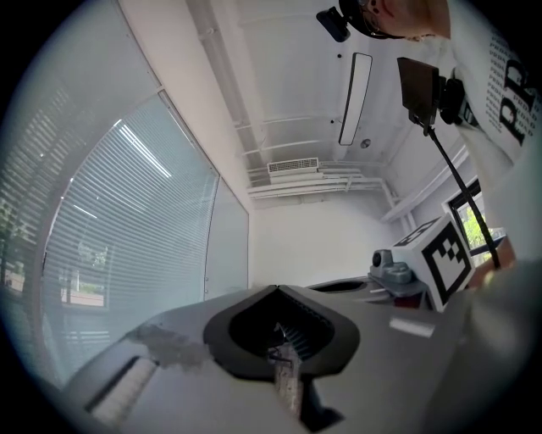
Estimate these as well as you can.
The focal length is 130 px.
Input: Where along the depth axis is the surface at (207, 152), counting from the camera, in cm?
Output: 116.2
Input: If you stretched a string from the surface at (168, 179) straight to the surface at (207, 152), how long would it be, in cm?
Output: 60.7
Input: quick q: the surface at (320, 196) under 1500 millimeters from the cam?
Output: No
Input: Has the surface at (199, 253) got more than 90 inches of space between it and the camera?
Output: No
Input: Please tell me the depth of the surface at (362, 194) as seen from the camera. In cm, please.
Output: 246.6
